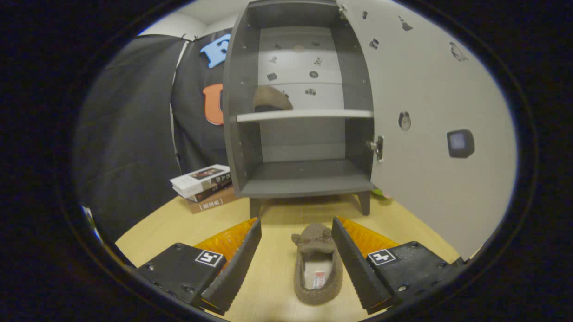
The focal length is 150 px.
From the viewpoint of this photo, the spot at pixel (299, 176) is 44.0 centimeters away.
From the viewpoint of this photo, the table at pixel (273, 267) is 22.8 centimeters away.
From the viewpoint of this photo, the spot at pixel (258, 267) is 22.6 centimeters away.
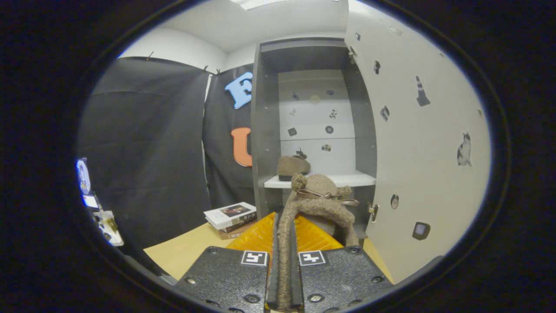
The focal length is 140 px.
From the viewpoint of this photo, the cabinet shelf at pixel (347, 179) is 39.2 centimeters away.
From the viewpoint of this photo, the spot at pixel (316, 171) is 63.2 centimeters away.
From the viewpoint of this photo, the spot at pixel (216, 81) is 95.1 centimeters away.
